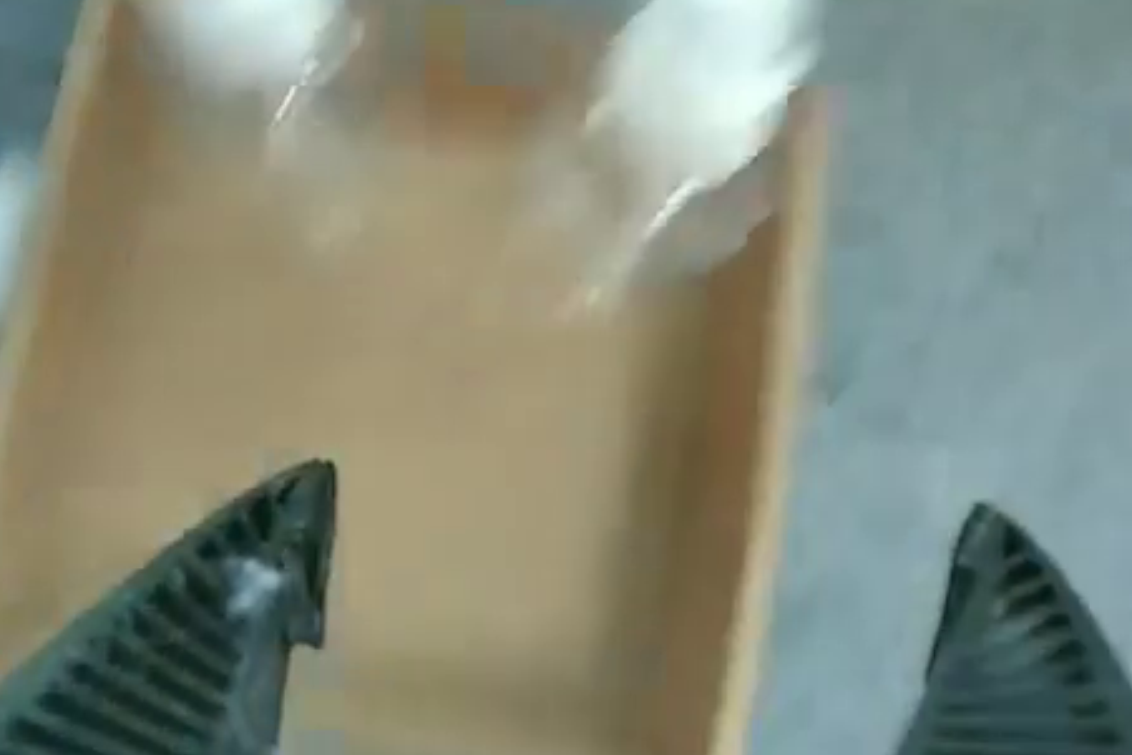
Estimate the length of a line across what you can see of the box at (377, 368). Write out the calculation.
Physical size ~ 15.1 cm
Endpoints: (16, 300), (787, 446)
Size in pixels = sqrt((787 - 16)**2 + (446 - 300)**2) = 785 px
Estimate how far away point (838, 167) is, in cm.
27.3
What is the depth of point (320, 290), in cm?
26.0
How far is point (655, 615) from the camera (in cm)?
25.3
